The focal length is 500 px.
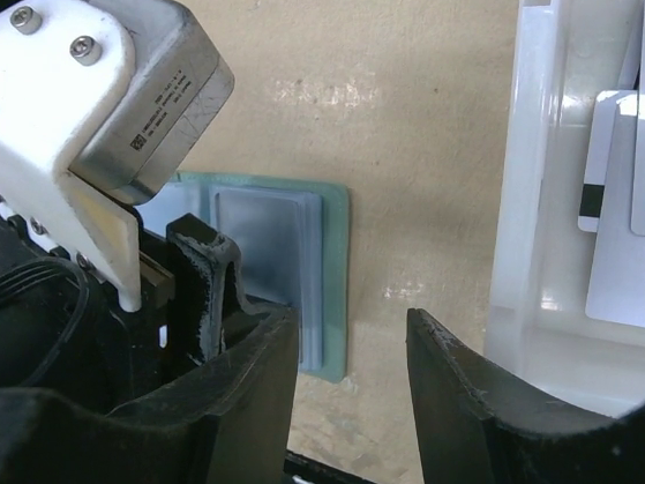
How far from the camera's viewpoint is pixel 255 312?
0.207m

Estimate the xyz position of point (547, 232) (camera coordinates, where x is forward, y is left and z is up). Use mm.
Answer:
(200, -93, 4)

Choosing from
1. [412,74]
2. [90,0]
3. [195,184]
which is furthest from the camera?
[195,184]

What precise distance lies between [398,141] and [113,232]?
0.466 feet

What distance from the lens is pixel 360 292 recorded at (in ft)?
0.822

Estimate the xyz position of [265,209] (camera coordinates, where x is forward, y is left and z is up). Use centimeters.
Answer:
(26.3, 2.9, 1.7)

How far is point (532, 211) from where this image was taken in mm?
134

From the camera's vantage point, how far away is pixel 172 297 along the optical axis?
146 millimetres

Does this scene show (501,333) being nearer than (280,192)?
Yes

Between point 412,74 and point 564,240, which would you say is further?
point 412,74

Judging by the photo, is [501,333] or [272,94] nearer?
[501,333]

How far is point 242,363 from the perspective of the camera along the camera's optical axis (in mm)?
98

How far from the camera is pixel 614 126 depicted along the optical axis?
0.585 feet

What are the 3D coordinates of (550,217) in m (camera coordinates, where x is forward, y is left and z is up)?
(0.198, -0.093, 0.010)

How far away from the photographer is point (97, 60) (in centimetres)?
10.1

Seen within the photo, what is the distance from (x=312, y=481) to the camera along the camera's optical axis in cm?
28.6

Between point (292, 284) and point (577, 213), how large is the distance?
0.141m

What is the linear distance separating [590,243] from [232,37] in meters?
0.196

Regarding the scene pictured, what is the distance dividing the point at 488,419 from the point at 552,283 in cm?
15.7

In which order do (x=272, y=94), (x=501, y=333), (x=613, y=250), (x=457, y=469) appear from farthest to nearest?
(x=272, y=94)
(x=613, y=250)
(x=501, y=333)
(x=457, y=469)

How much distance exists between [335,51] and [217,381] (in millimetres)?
185

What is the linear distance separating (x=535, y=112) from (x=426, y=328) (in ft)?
0.211

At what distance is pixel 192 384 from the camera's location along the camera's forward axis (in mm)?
89
